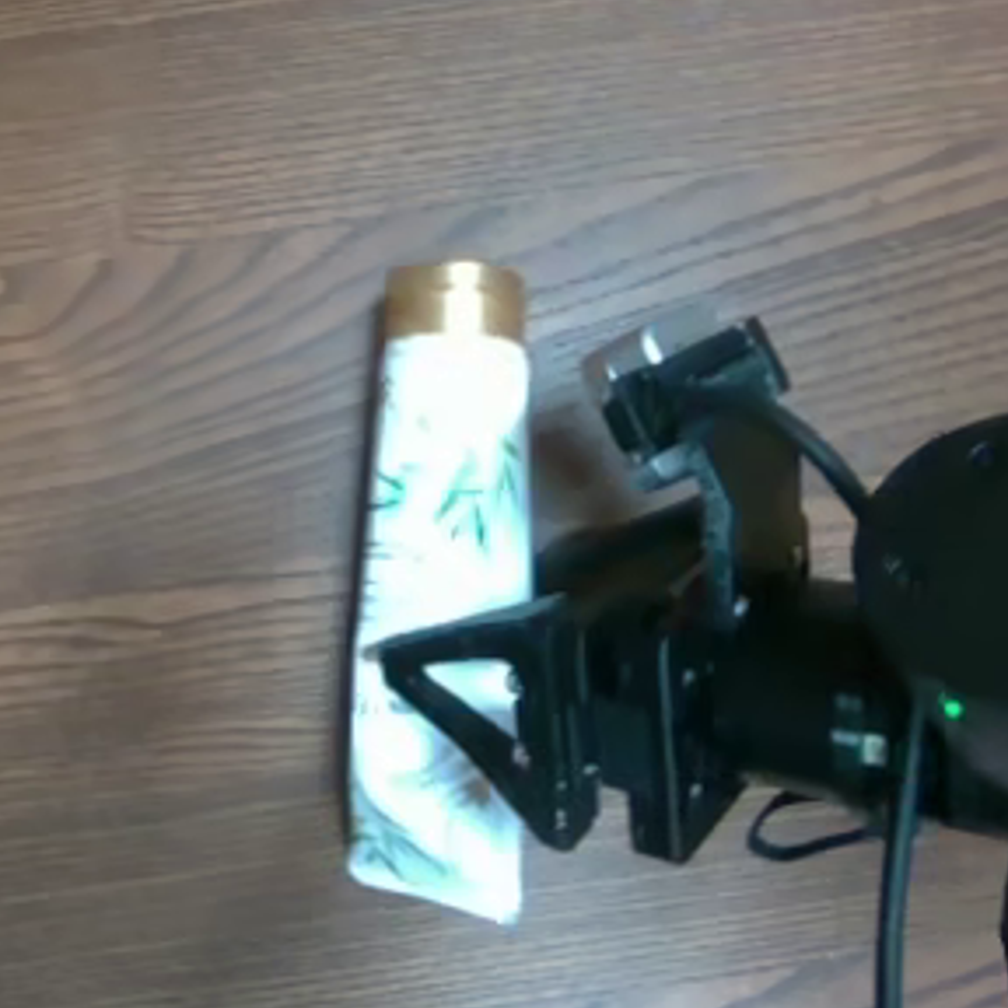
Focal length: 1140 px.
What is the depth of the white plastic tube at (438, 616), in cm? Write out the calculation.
Physical span ≈ 20.7 cm
Endpoints: (429, 902), (451, 262)
Span in the image = √((451 − 429)² + (902 − 262)²) = 640 px
Distance from the camera = focal length × physical span ÷ span in the image = 1140 × 20.7 ÷ 640 = 36.9 cm
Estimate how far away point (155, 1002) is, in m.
0.380
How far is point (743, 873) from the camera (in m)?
0.389
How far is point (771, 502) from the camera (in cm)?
28.9
